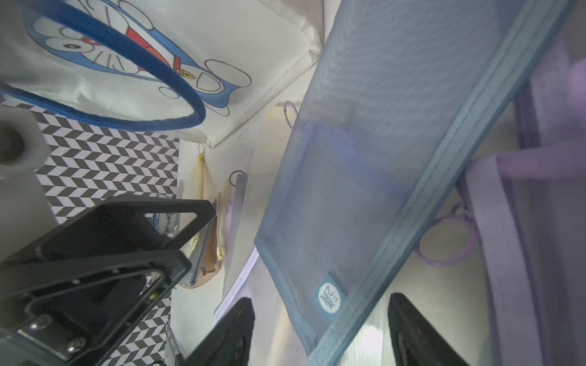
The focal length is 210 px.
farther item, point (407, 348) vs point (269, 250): Point (269, 250).
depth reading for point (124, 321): 123 mm.
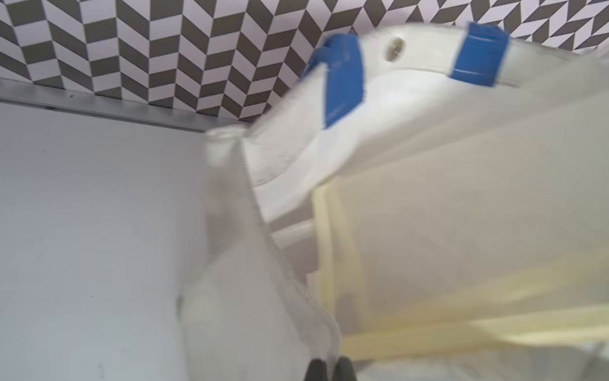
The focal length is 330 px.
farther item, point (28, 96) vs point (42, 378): Point (28, 96).
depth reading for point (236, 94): 381 mm.
